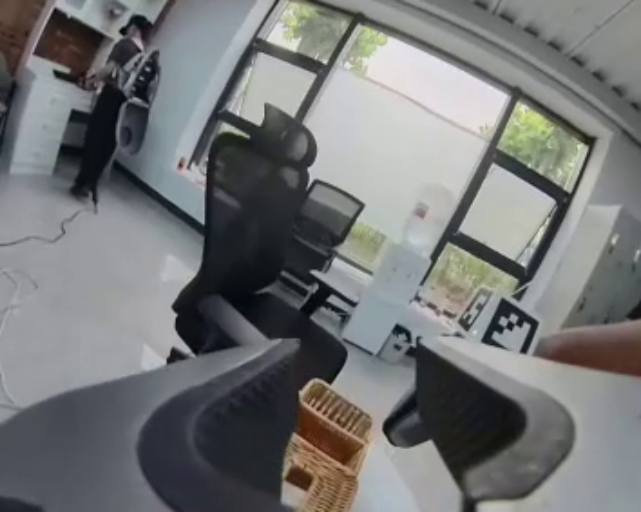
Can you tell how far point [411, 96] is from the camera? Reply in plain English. In camera coordinates, point [411, 96] has a depth of 2.094 meters.
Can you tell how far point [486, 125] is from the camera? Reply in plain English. In camera coordinates, point [486, 125] has a depth of 1.987 meters.
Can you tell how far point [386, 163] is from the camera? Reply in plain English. In camera coordinates, point [386, 163] has a depth of 2.280 meters.
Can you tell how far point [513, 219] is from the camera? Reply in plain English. In camera coordinates, point [513, 219] has a depth of 2.125 meters.
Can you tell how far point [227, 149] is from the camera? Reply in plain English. In camera coordinates, point [227, 149] has a depth of 0.743 meters.
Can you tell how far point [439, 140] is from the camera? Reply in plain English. In camera coordinates, point [439, 140] has a depth of 2.124 meters.
